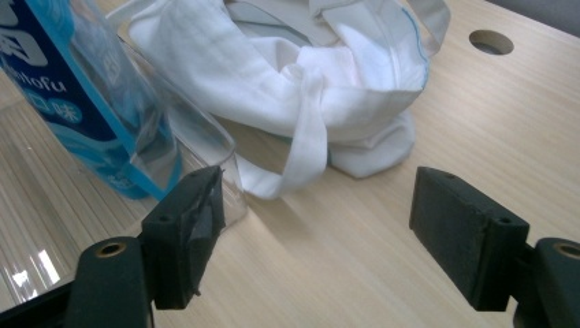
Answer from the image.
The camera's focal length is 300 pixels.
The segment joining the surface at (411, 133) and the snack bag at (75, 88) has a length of 21.6cm.
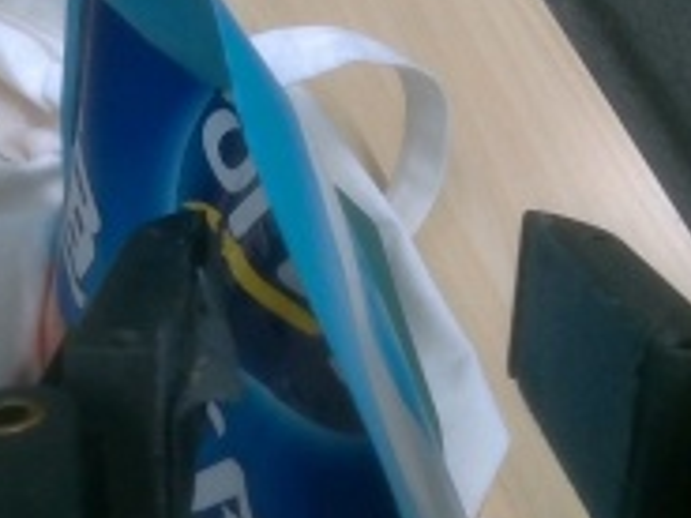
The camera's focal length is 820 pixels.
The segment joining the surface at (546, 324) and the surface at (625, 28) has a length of 124.0cm.
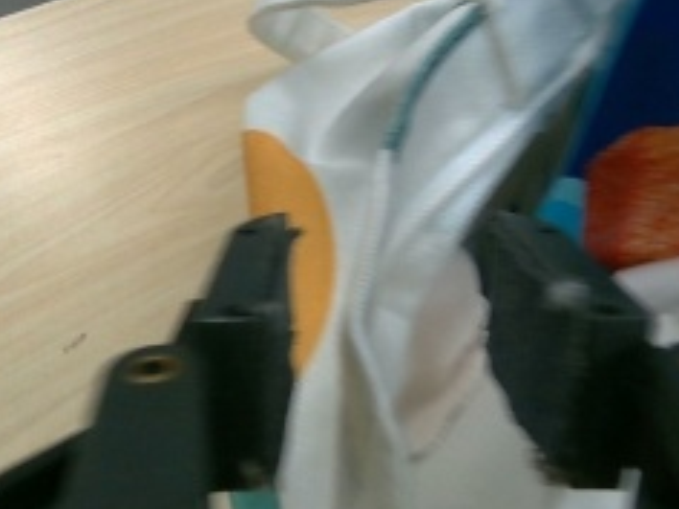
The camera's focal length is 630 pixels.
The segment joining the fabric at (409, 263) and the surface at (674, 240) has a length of 9.0cm.
